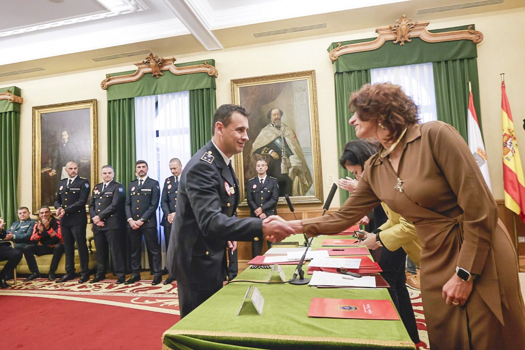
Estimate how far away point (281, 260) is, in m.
2.185
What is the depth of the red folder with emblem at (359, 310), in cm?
121.0
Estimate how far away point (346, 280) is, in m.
1.578
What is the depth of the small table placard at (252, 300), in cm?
122.9
